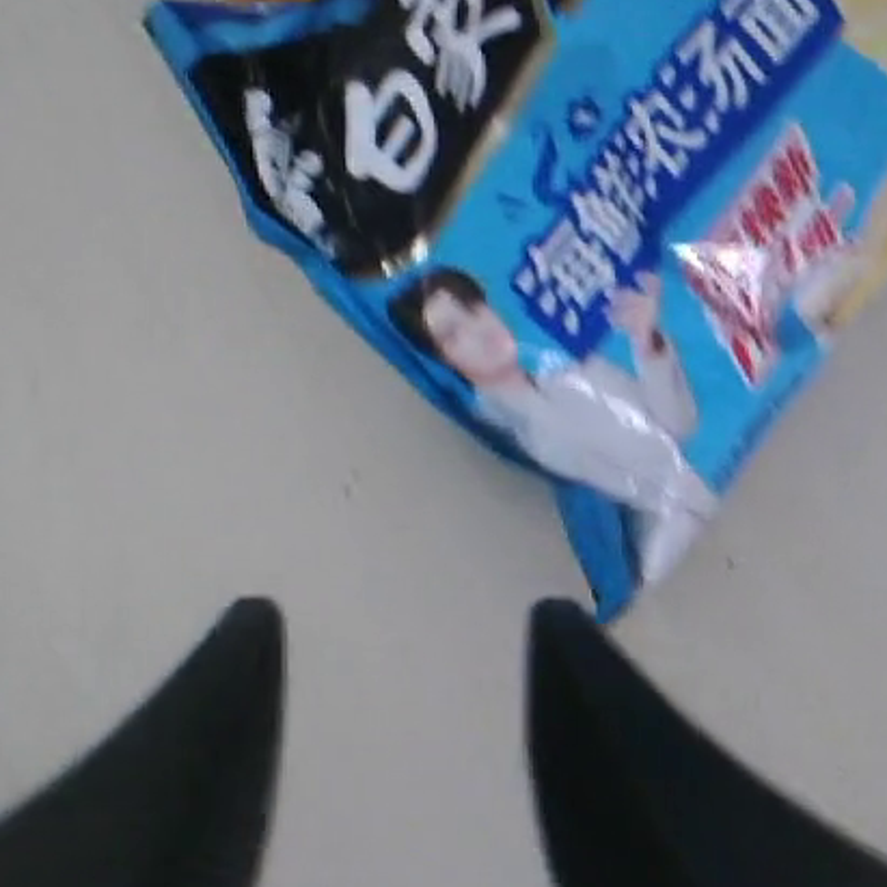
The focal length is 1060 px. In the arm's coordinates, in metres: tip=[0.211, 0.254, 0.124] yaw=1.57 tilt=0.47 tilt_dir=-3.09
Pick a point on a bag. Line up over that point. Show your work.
Bag: at (598, 169)
Where the gripper would land: (417, 586)
Offset right in the picture ≈ 0.032 m
Offset up in the picture ≈ 0.081 m
Picture right, in the arm's axes = (cos(yaw), sin(yaw)) = (cos(1.57), sin(1.57)) = (0.001, 1.000)
Picture up, in the arm's axes = (-sin(yaw), cos(yaw)) = (-1.000, 0.001)
Move = offset right * picture right + offset up * picture up = 0.032 * (0.001, 1.000) + 0.081 * (-1.000, 0.001) = (-0.081, 0.032) m
Goal = tip + move = (0.211, 0.254) + (-0.081, 0.032) = (0.130, 0.286) m
Distance to move = sqrt((-0.081)^2 + 0.032^2) = 0.087 m
Lined up before the move (within 0.02 m)? 0.087 >= 0.02, so no
